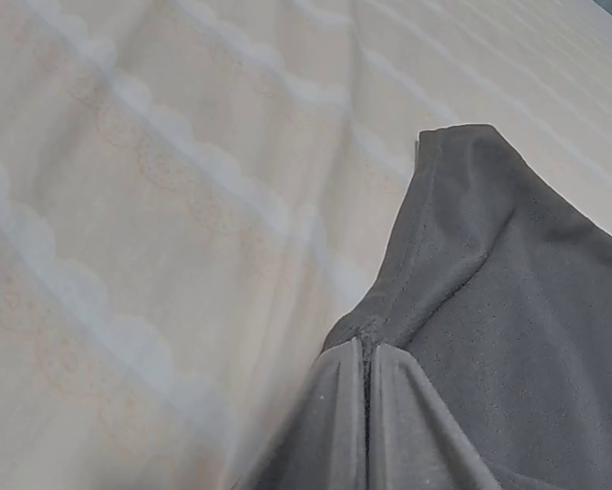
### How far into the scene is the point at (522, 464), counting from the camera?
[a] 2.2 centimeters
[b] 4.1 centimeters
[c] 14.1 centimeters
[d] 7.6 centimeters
[c] 14.1 centimeters

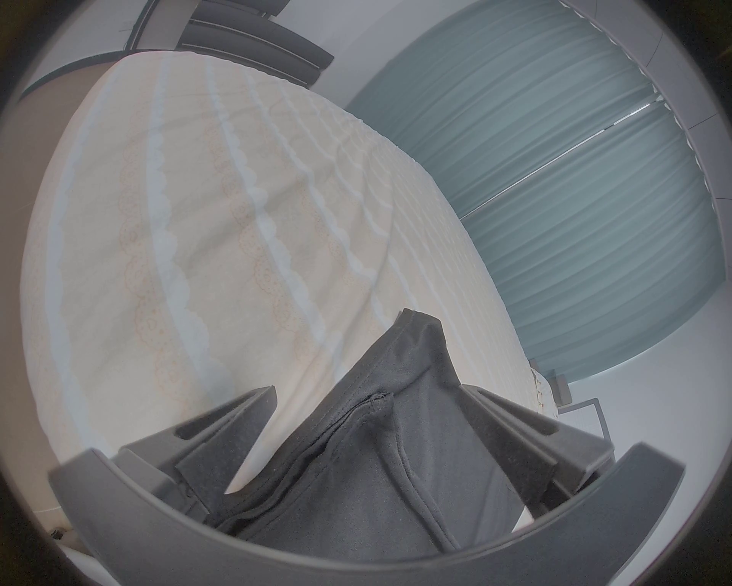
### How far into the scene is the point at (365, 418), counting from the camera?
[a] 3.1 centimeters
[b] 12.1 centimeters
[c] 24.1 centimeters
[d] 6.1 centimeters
[b] 12.1 centimeters

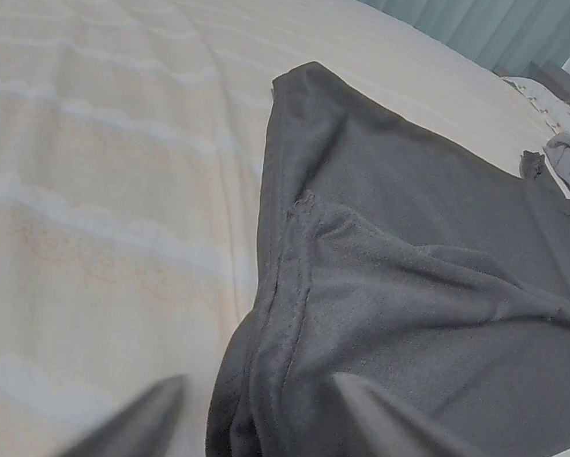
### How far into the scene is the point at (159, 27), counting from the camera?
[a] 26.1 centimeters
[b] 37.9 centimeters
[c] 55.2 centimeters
[a] 26.1 centimeters

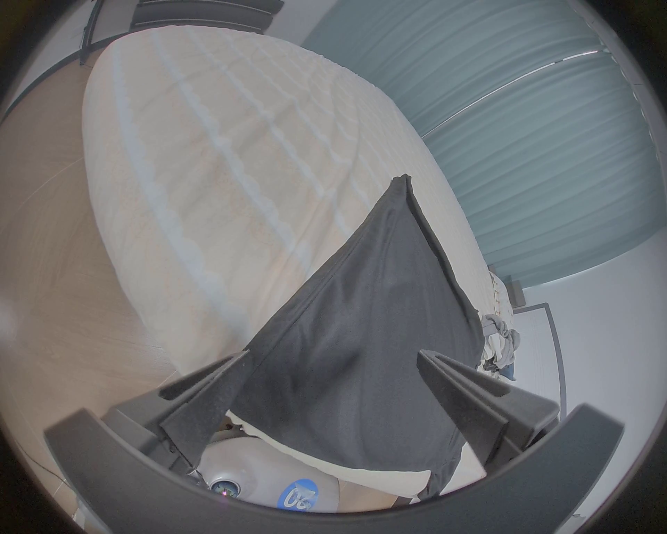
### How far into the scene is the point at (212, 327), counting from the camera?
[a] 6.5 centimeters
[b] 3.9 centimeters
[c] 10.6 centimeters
[c] 10.6 centimeters

